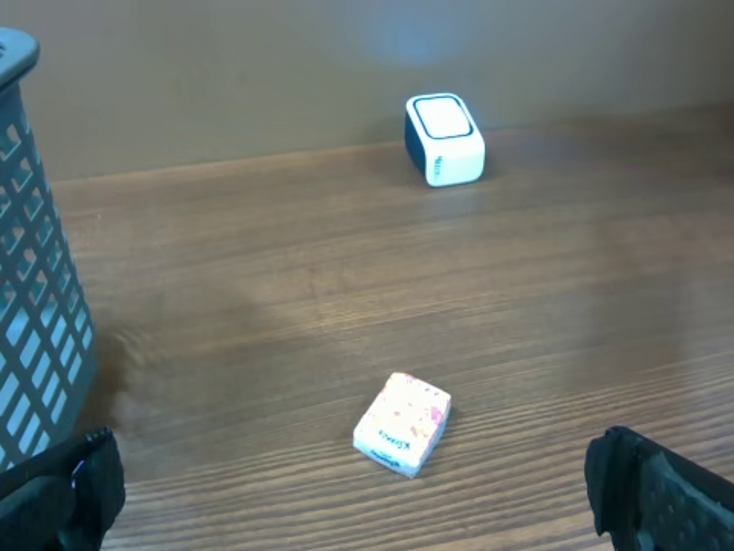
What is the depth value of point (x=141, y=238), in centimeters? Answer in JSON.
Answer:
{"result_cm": 61.8}
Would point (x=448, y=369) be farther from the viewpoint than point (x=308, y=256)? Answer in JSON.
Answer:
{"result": false}
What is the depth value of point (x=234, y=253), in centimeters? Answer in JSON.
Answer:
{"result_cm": 59.6}
